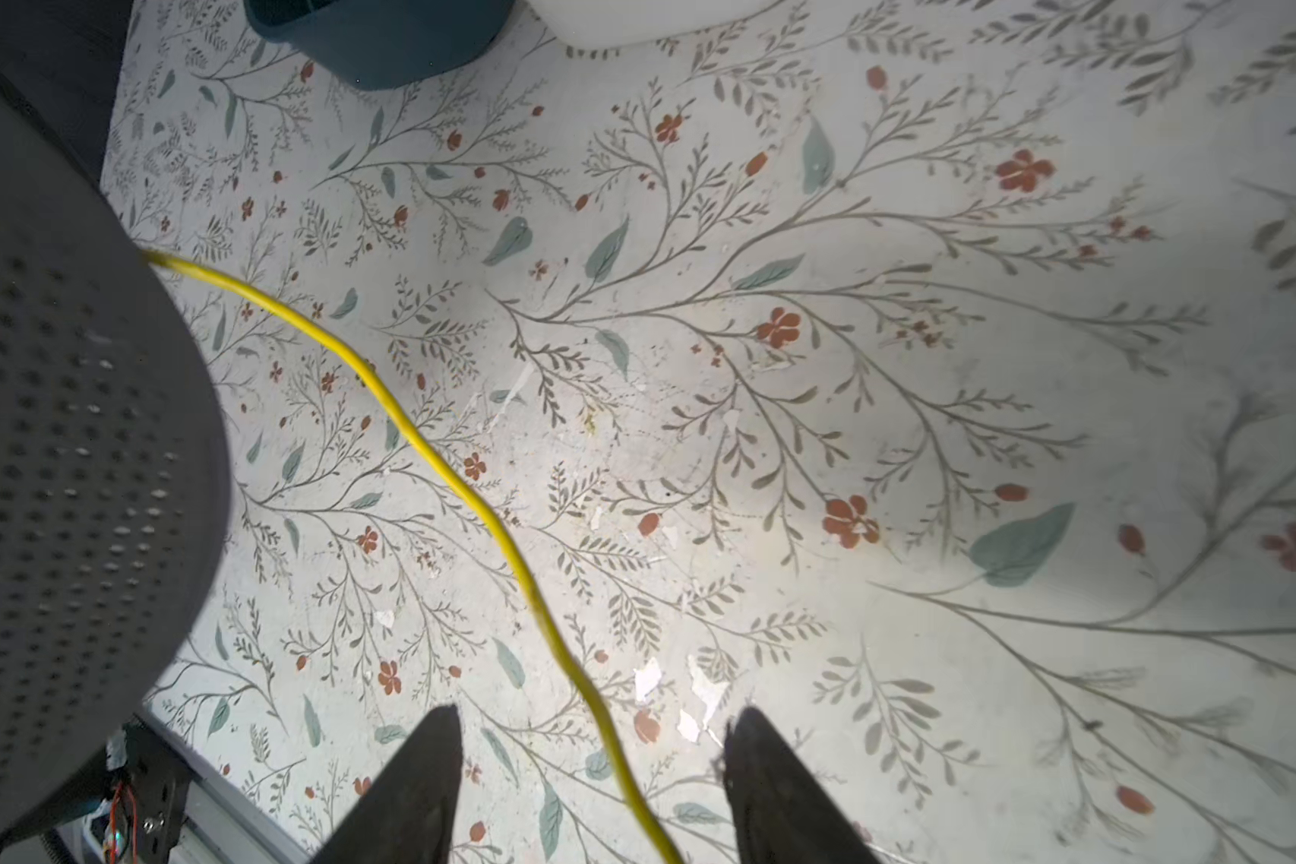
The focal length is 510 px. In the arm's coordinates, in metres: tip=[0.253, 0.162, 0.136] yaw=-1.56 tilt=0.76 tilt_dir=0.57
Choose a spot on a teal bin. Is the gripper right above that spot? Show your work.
Teal bin: pixel (381, 42)
Spot straight below the gripper: (731, 624)
Error right in the picture ≈ -0.164 m
Error up in the picture ≈ 0.281 m
Picture right, in the arm's axes = (cos(yaw), sin(yaw)) = (cos(-1.56), sin(-1.56)) = (0.011, -1.000)
Picture up, in the arm's axes = (-sin(yaw), cos(yaw)) = (1.000, 0.011)
Move = error right * picture right + error up * picture up = -0.164 * (0.011, -1.000) + 0.281 * (1.000, 0.011) = (0.279, 0.167) m
Goal = tip + move = (0.253, 0.162) + (0.279, 0.167) = (0.532, 0.329) m
Distance to move = sqrt(0.279^2 + 0.167^2) = 0.325 m
Lined up (within 0.02 m)? 0.325 >= 0.02, so no
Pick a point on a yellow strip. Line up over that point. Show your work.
Yellow strip: pixel (467, 492)
Spot straight below the gripper: (731, 624)
Error right in the picture ≈ -0.129 m
Error up in the picture ≈ 0.053 m
Picture right, in the arm's axes = (cos(yaw), sin(yaw)) = (cos(-1.56), sin(-1.56)) = (0.011, -1.000)
Picture up, in the arm's axes = (-sin(yaw), cos(yaw)) = (1.000, 0.011)
Move = error right * picture right + error up * picture up = -0.129 * (0.011, -1.000) + 0.053 * (1.000, 0.011) = (0.052, 0.130) m
Goal = tip + move = (0.253, 0.162) + (0.052, 0.130) = (0.305, 0.292) m
Distance to move = sqrt(0.052^2 + 0.130^2) = 0.140 m
Lined up before the move (within 0.02 m)? 0.140 >= 0.02, so no
